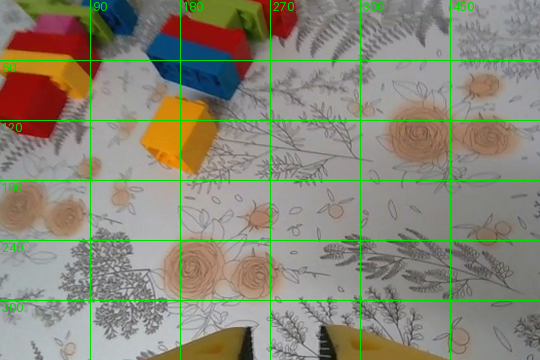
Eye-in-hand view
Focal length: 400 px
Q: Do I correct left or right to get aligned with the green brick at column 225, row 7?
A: left
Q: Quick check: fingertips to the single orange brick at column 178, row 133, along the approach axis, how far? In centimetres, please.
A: 18 cm
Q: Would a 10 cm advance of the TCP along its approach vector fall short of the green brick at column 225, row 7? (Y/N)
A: Y
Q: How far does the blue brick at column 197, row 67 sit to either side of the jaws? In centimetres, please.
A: 6 cm to the left
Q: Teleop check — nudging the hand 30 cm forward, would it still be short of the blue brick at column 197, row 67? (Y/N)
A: N
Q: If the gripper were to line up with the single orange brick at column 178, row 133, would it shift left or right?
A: left
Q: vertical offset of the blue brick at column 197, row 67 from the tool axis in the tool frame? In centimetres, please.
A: 3 cm up
